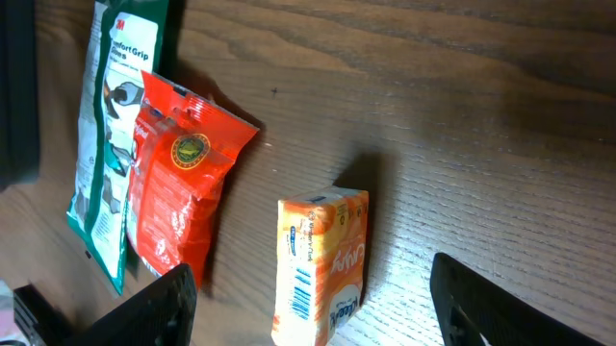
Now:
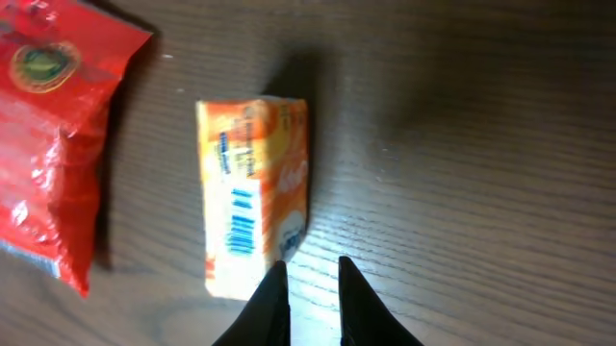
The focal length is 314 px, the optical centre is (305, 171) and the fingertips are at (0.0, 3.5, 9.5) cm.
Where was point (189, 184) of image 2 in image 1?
[275, 242]
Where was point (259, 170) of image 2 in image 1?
[316, 257]
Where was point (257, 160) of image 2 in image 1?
[315, 249]
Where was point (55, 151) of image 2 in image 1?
[187, 210]
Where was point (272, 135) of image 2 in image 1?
[329, 231]
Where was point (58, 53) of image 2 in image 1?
[198, 142]
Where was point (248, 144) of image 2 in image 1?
[309, 238]
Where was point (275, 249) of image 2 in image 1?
[326, 318]
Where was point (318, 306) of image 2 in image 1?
out of view
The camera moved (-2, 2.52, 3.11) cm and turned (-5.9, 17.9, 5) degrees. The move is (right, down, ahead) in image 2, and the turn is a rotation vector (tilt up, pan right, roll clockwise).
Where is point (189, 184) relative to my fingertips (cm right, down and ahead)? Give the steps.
In image 1: (275, 242)
Lens distortion: small
Without the rotation = (275, 242) rotated by (5.9, -17.9, -5) degrees = (177, 220)
Disparity in y = 220 - 184 = 36 px
Pixels from centre = 220 - 171 = 49 px
Depth = (focal length * move down - pixels from centre * move ahead) / disparity = (314 * 2.52 - 49 * 3.11) / 36 = (791.28 - 152.39) / 36 = 638.89 / 36 = 17.7 cm
Right of the camera = (x - centre x) * depth / focal length = (189 - 305) * 17.7 / 314 = -6.5 cm
Down from the camera = (y - centre y) * depth / focal length = (184 - 171) * 17.7 / 314 = 0.7 cm
From the fingertips = (right, down, depth) - fingertips = (-6.5, 0.7, 17.7) - (0.0, 3.5, 9.5) = (-6.5, -2.8, 8.2) cm
If I closed now, would that point be between the fingertips? no
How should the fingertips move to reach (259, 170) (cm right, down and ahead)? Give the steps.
In image 1: (316, 257)
Lens distortion: small
Without the rotation = (316, 257) rotated by (5.9, -17.9, -5) degrees = (223, 228)
Disparity in y = 228 - 170 = 58 px
Pixels from centre = 228 - 171 = 57 px
Depth = (focal length * move down - pixels from centre * move ahead) / disparity = (314 * 2.52 - 57 * 3.11) / 58 = (791.28 - 177.27) / 58 = 614.01 / 58 = 10.6 cm
Right of the camera = (x - centre x) * depth / focal length = (259 - 305) * 10.6 / 314 = -1.6 cm
Down from the camera = (y - centre y) * depth / focal length = (170 - 171) * 10.6 / 314 = 0.0 cm
From the fingertips = (right, down, depth) - fingertips = (-1.6, 0.0, 10.6) - (0.0, 3.5, 9.5) = (-1.6, -3.5, 1.1) cm
If I closed now, would that point be between the fingertips? no
